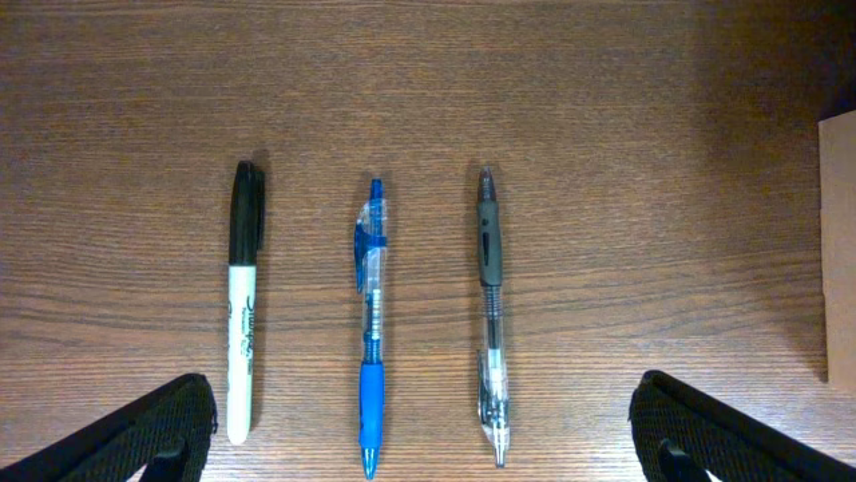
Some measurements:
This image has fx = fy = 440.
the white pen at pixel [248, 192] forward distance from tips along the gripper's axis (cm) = 12.6
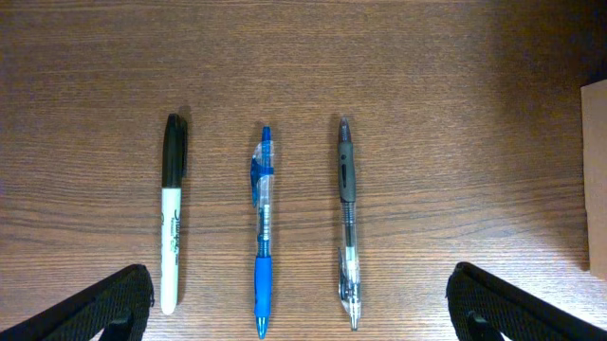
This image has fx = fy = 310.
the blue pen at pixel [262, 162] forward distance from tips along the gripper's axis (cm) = 11.9
